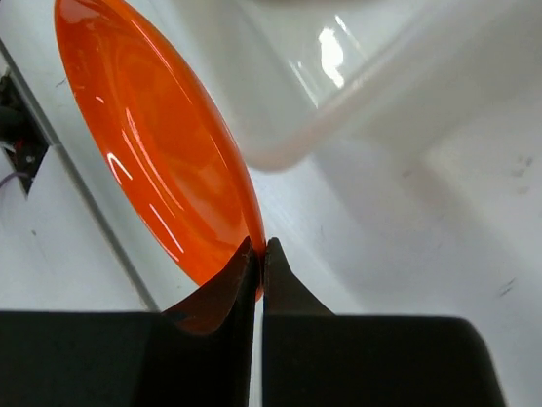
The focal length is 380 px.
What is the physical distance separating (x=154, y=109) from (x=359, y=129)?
215mm

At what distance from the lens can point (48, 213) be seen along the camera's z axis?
62.3 centimetres

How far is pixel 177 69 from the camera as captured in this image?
0.403ft

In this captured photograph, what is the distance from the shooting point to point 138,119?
197 mm

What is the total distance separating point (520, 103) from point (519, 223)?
3.54 inches

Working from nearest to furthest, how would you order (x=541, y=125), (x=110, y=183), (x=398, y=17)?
(x=541, y=125)
(x=398, y=17)
(x=110, y=183)

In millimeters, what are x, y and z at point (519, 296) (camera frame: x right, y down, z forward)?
(189, 71, 287)

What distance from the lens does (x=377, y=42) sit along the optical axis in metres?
0.334

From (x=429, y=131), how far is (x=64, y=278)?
567 mm

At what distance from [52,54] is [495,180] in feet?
2.155

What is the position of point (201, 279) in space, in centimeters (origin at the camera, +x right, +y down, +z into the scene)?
(-3.6, 4.0, 20.1)

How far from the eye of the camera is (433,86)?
0.313 metres

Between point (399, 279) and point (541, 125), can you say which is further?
point (399, 279)

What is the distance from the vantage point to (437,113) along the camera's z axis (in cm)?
31.3

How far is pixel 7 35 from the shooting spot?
2.257ft

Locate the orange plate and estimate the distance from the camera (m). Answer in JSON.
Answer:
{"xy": [151, 131], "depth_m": 0.195}

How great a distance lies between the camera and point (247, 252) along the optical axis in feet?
0.405

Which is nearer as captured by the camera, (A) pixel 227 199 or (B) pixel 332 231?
(A) pixel 227 199
